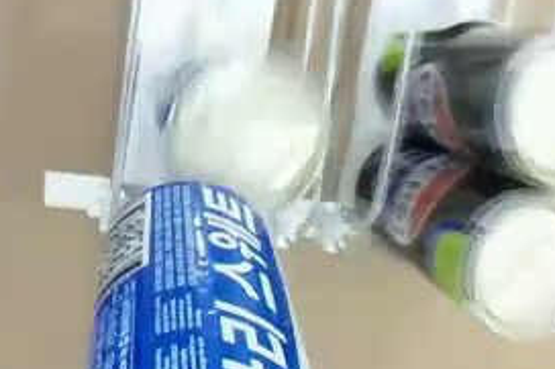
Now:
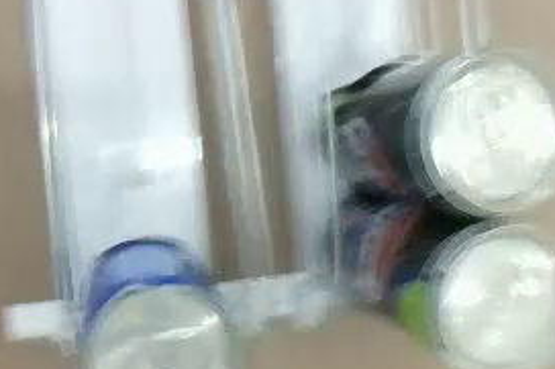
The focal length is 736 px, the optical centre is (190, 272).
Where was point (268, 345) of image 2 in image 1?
[289, 262]
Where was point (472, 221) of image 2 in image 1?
[520, 185]
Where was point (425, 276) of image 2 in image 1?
[470, 227]
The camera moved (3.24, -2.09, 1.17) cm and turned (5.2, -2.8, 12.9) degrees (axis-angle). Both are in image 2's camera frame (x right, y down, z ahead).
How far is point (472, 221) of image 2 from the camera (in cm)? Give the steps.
Match in image 1: (520, 185)
Lens distortion: too large to triangulate
Depth ≈ 24.3 cm
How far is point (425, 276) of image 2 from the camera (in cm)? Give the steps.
Match in image 1: (470, 227)
Lens distortion: too large to triangulate
Depth ≈ 24.2 cm
